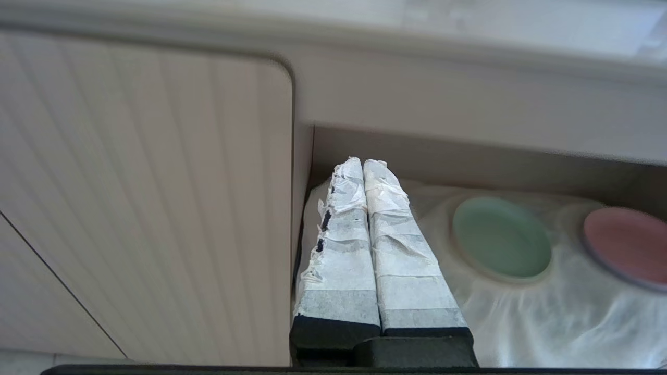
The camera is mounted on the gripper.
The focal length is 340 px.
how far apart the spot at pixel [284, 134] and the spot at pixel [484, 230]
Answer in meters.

0.531 m.

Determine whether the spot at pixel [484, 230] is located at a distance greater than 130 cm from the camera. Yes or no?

No.

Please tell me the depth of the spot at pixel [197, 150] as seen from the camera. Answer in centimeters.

36.9 cm.

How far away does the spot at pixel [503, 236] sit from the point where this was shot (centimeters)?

70.3 cm.

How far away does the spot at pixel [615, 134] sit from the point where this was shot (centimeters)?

35.0 cm.

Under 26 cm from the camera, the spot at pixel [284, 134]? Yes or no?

No.

